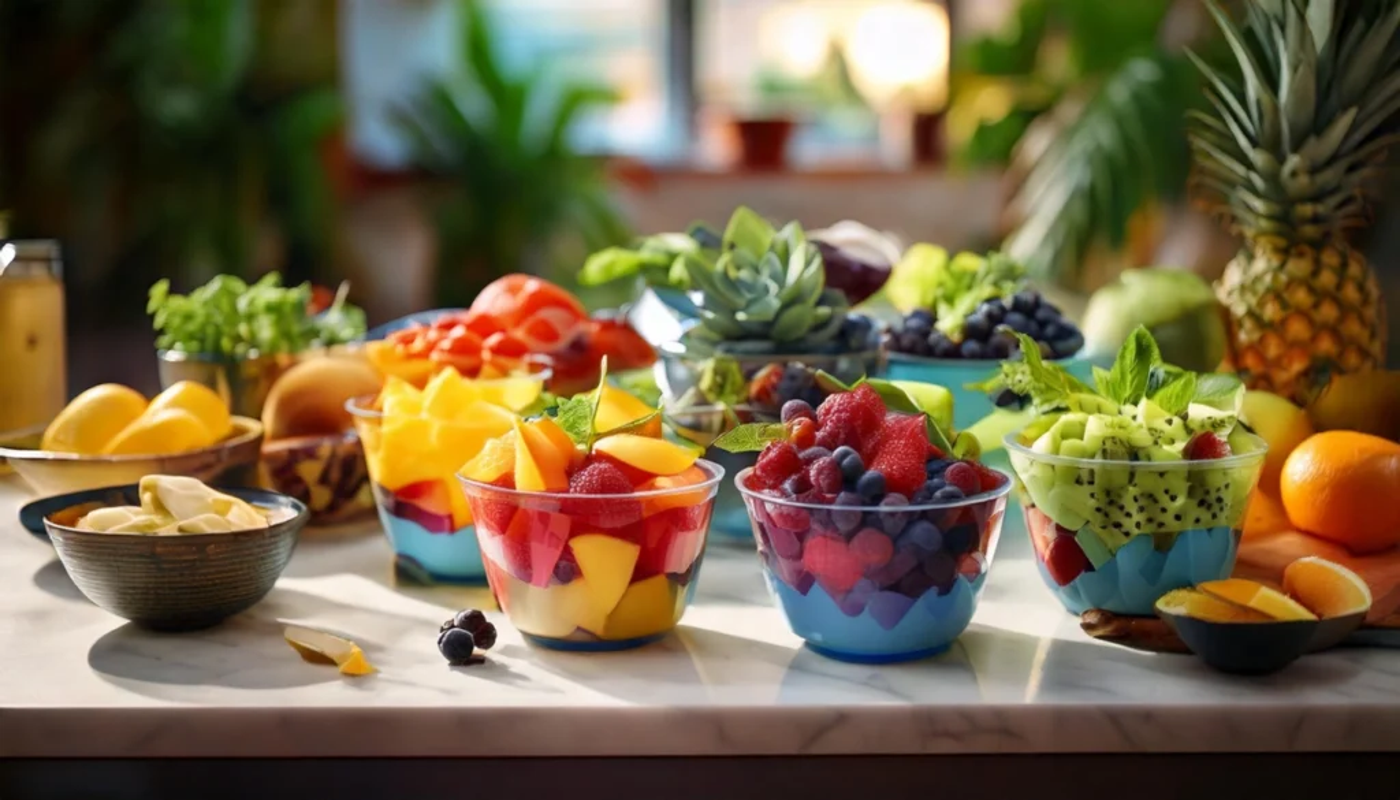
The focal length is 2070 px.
(1) How far away does the diced mango at x=647, y=453 sit from the point where this was shot? Report lengths in centimetres.
Solution: 105.2
(2) In this picture, how far from the camera is the yellow lemon wedge at x=1258, y=598? Report lengths in centimetres.
Solution: 101.3
(3) What's the depth of the dark ceramic bowl at x=172, y=561 in this frame? Report lengths in centimetres.
Solution: 107.0
(4) What's the distance to the clear glass bowl at x=875, y=572 from the camera position? Report lengths in centimetres.
Solution: 101.1
